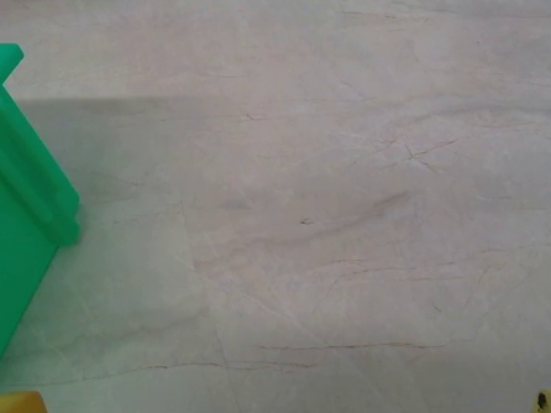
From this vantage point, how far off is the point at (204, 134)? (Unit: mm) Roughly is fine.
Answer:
255
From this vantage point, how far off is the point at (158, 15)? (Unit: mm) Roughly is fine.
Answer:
349
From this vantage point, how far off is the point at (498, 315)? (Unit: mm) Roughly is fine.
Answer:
166
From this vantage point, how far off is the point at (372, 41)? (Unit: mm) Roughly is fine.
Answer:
287
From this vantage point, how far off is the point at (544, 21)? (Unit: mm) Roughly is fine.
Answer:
275
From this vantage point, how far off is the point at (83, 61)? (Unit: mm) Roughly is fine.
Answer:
324
